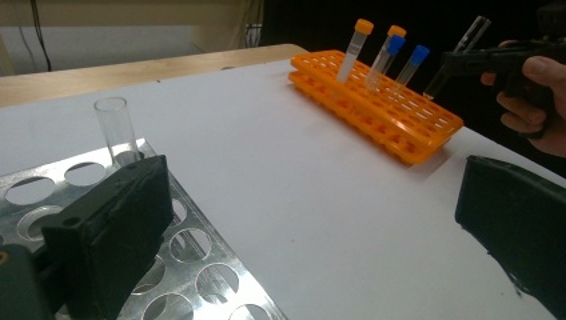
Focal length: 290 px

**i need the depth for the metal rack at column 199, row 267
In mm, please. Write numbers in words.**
one hundred thirty-two millimetres

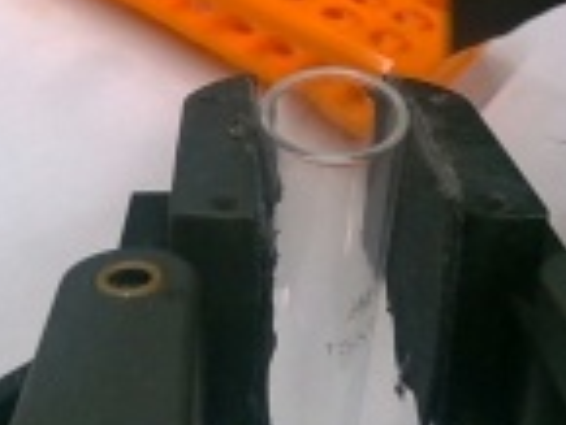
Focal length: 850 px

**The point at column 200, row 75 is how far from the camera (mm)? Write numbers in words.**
three hundred seventy-six millimetres

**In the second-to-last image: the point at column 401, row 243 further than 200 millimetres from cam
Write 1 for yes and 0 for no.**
1

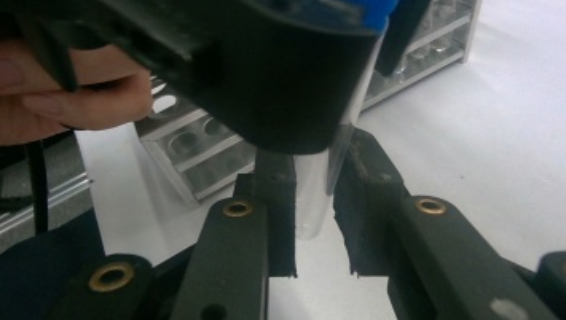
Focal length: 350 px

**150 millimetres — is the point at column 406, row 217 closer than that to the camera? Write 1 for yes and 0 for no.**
1

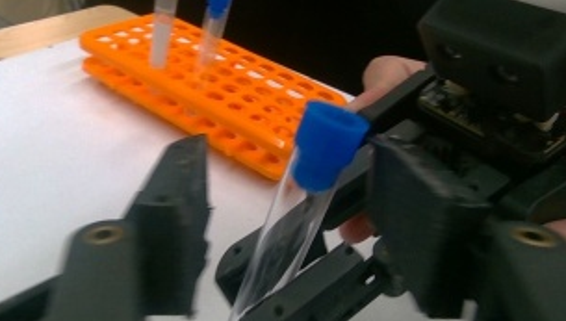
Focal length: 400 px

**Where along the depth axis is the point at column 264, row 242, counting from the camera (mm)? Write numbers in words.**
one hundred fourteen millimetres

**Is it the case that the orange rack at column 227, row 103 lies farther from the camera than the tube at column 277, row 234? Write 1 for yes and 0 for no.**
1

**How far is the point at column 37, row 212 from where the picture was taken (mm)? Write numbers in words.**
two hundred fifty-five millimetres

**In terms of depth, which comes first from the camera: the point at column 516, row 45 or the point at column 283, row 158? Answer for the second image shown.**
the point at column 283, row 158

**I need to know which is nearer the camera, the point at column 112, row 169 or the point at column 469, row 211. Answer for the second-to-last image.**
the point at column 469, row 211

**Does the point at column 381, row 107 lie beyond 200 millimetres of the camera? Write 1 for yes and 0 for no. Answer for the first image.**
1

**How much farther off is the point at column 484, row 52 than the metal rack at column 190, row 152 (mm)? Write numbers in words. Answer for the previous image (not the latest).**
seventy millimetres

